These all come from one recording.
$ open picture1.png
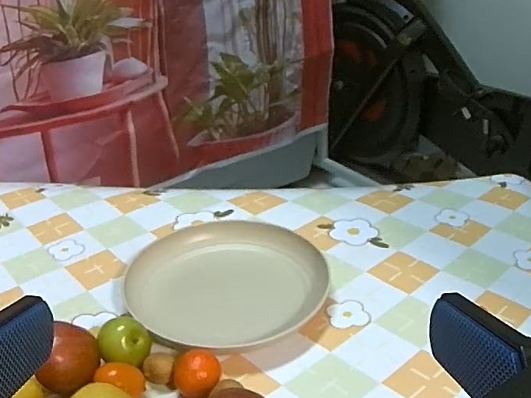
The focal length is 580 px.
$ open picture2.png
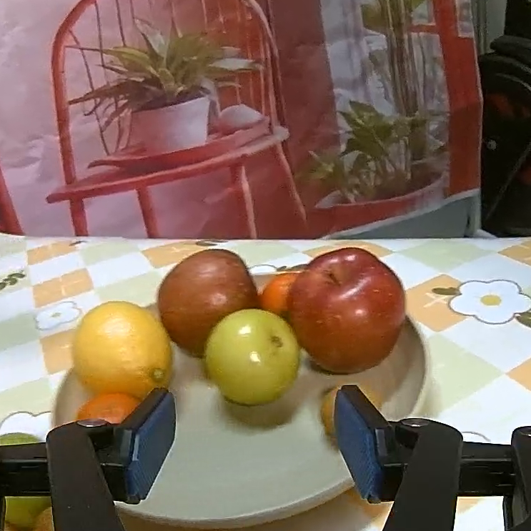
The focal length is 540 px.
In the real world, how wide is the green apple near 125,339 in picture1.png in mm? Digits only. 46
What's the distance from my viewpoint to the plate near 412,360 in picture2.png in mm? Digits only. 260
